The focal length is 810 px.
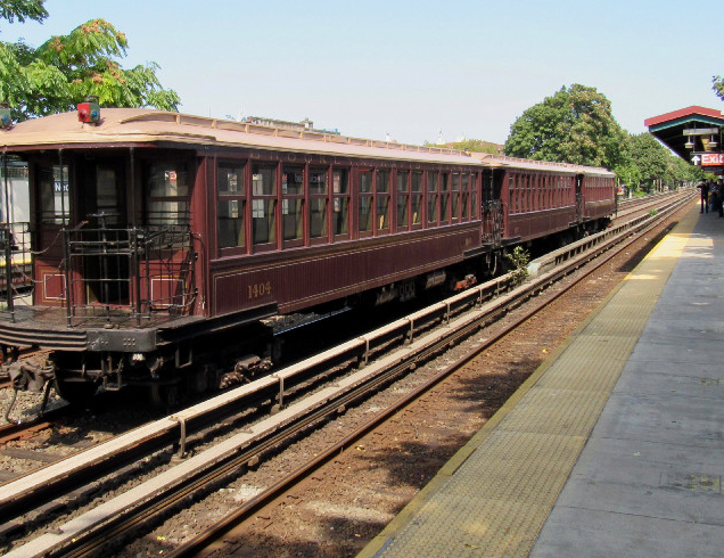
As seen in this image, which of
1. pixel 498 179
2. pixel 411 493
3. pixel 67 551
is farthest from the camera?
pixel 498 179

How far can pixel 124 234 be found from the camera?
8.49 meters

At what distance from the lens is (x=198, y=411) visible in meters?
7.24

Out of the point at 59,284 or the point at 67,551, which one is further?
the point at 59,284

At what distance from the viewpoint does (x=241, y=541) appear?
577cm

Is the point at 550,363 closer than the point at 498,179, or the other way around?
the point at 550,363

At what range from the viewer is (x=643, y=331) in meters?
13.2

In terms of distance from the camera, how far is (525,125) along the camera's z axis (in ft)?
220

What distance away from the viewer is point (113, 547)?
5.59 metres

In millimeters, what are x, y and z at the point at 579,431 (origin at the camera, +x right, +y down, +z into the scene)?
(2098, 1461, 7868)

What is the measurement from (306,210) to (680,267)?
15950 millimetres

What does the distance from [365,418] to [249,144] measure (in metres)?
3.24

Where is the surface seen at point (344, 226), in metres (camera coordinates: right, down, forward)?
(-0.24, -0.73, 11.06)

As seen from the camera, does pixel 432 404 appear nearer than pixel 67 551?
No

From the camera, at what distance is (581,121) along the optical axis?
64559mm

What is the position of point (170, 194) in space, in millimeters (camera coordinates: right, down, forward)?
(-1976, -875, 8279)

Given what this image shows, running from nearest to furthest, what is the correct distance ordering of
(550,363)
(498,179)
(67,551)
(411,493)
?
(67,551)
(411,493)
(550,363)
(498,179)

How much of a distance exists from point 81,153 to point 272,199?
7.06 ft

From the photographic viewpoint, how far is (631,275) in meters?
21.5

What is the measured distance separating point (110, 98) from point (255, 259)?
12606 mm

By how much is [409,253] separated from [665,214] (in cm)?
4827

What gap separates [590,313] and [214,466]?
34.7 feet

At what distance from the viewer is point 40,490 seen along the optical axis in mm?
5932
